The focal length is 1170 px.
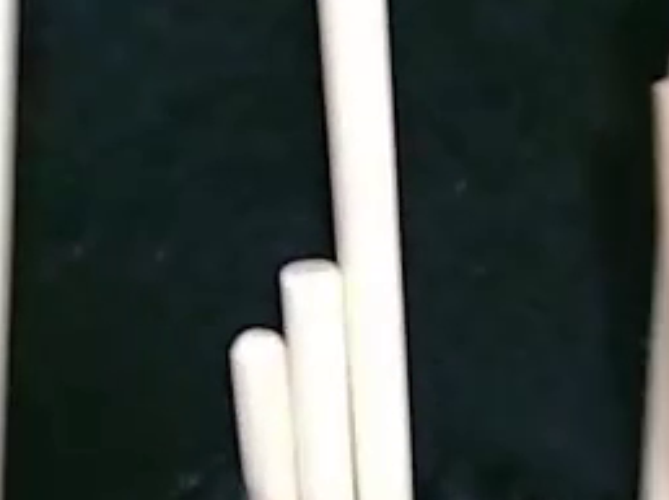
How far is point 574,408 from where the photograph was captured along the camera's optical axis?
0.120m

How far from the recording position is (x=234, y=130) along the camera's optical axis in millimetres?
113

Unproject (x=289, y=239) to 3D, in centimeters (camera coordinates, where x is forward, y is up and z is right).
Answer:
(11.6, 0.1, -0.4)

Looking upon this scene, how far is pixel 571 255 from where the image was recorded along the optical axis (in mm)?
116

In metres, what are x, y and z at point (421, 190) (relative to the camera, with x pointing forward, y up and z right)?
(0.114, 0.006, 0.008)

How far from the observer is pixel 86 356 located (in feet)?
0.392

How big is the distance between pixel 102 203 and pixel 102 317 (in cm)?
1.2

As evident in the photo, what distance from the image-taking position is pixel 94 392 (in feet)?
0.396

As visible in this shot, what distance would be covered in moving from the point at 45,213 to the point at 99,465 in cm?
2.7

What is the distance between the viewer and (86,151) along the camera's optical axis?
0.372ft

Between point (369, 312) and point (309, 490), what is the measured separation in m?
0.021

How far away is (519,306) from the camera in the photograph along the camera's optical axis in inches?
4.62

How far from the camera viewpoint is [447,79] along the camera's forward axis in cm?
11.1

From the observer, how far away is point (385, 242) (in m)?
0.114

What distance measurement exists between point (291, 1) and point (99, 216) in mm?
28

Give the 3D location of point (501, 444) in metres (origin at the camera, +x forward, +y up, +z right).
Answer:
(0.122, -0.020, 0.018)

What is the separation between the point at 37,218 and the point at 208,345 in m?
0.021
